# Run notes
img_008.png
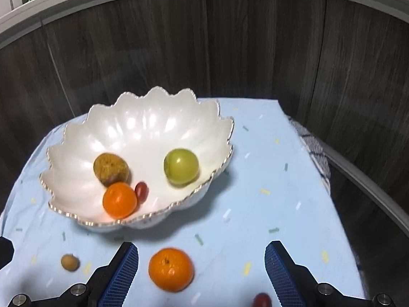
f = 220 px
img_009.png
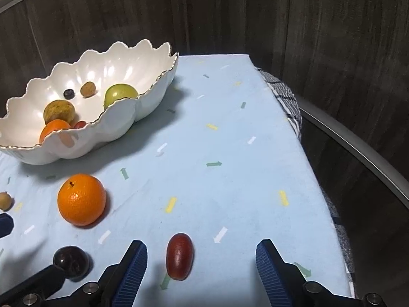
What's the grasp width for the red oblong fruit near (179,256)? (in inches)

0.8 in

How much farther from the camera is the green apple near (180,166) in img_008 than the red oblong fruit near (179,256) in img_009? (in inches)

5.3 in

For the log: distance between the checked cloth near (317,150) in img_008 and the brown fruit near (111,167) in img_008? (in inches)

13.0 in

